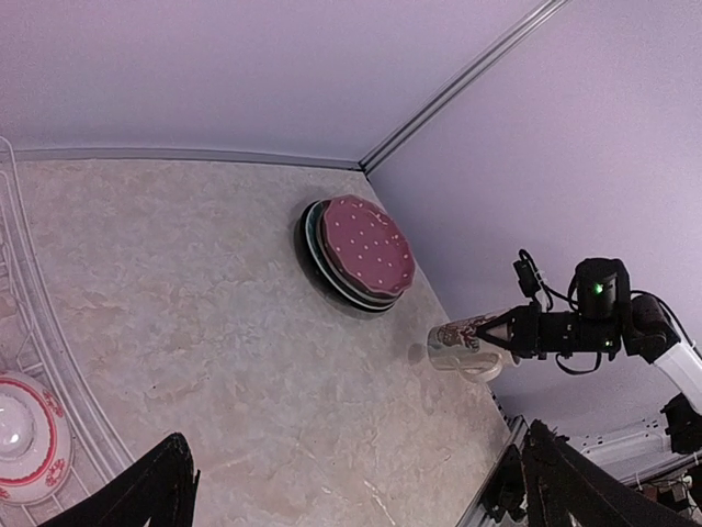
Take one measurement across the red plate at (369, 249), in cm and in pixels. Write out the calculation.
Real size ≈ 19.3 cm
Opposite edges: (328, 207), (408, 287)
Size in the image = √((408 − 328)² + (287 − 207)²) = 113 px
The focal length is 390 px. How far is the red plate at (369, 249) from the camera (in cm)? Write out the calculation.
Distance from the camera = focal length × real size ÷ size in the image = 390 × 19.3 ÷ 113 = 66.6 cm
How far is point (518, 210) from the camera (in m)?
0.784
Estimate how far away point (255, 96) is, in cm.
55.4
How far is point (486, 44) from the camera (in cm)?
71.3
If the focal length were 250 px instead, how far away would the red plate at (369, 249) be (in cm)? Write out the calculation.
Distance from the camera = focal length × real size ÷ size in the image = 250 × 19.3 ÷ 113 = 42.7 cm
